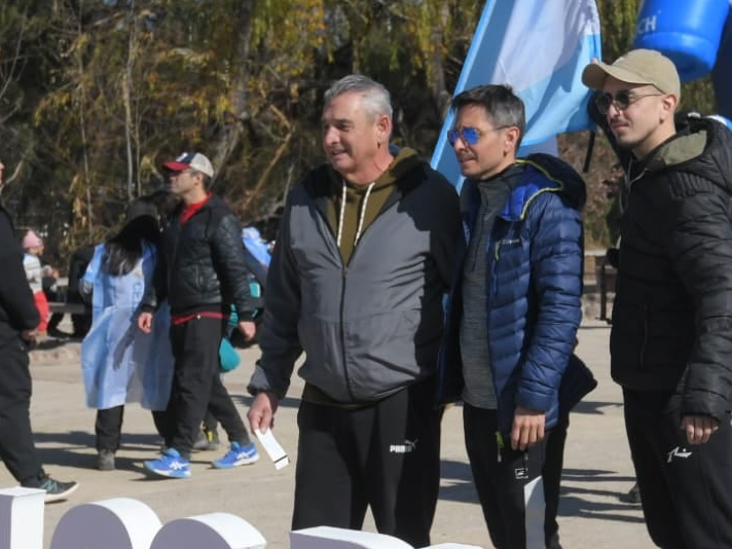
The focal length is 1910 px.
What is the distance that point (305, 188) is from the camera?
5.46 metres

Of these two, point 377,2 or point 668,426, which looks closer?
point 668,426

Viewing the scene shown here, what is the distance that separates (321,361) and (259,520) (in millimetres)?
3357

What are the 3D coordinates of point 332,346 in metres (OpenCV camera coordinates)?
(-0.09, 0.20, 5.28)

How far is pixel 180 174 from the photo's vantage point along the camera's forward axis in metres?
9.68

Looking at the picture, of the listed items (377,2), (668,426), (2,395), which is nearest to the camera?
(668,426)

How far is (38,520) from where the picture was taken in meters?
5.28

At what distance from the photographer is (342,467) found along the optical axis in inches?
213

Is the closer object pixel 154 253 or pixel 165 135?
pixel 154 253

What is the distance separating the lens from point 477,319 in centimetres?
519

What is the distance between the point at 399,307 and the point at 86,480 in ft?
17.1

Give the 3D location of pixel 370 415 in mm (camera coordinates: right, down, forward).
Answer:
(13, 392, 5309)

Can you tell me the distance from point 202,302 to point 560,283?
4927 millimetres

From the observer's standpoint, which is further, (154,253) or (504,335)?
(154,253)

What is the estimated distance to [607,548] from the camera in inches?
298

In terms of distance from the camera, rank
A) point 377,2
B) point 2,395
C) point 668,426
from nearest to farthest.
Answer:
point 668,426, point 2,395, point 377,2

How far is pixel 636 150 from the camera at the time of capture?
4.83m

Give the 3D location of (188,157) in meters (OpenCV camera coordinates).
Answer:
(-0.89, -0.58, 9.70)

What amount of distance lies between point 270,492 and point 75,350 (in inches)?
351

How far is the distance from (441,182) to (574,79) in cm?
531

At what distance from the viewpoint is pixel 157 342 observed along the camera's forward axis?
10139mm

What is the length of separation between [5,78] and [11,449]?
1907 centimetres

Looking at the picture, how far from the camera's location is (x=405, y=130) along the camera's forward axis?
27421mm
